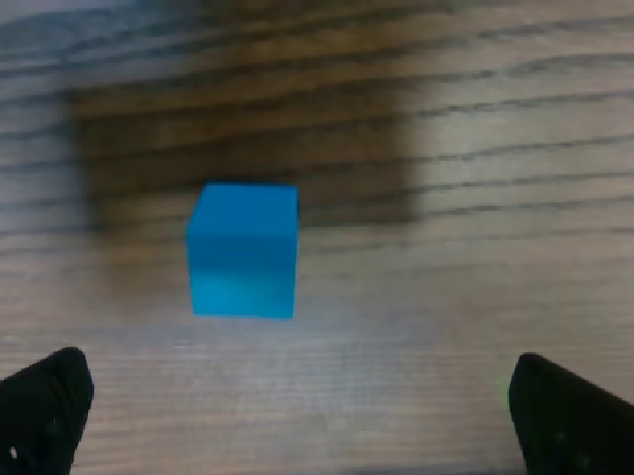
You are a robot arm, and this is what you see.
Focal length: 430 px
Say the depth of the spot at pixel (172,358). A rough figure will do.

Looks like 15 centimeters.

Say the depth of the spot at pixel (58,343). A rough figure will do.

Looks like 15 centimeters.

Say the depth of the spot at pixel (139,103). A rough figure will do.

Looks like 11 centimeters.

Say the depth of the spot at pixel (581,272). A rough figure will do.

Looks like 14 centimeters.

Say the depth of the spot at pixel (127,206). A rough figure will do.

Looks like 12 centimeters.

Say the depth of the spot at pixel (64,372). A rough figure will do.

Looks like 9 centimeters.

